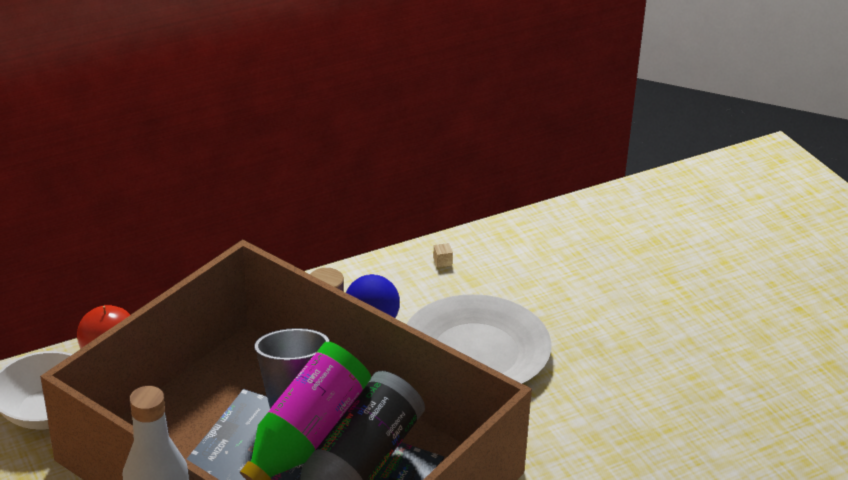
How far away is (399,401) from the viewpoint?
1558 mm

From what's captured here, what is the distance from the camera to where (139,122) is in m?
2.110

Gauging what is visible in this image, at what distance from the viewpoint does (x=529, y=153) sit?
249.7 centimetres

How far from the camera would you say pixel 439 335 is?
180.9 centimetres

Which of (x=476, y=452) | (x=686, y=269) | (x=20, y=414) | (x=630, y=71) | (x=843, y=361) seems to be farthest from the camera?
(x=630, y=71)

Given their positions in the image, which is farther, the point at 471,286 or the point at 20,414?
the point at 471,286

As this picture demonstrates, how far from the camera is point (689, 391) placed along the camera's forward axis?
5.732 feet

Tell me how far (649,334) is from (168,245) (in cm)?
77.5

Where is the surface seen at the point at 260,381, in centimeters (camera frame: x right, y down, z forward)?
(-18.5, 16.0, 174.0)

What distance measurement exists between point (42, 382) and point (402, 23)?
0.881 m

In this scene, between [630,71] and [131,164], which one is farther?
[630,71]

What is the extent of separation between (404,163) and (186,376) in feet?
2.404

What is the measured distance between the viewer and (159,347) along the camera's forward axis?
169.6 centimetres

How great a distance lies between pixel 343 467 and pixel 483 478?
0.147 m

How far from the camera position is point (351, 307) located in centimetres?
167.7

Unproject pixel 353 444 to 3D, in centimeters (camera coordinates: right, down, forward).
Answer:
(-7.0, 20.2, 152.5)

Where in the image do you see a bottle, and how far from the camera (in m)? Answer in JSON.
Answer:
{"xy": [306, 412], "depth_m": 1.515}

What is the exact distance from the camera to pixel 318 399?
4.990 feet
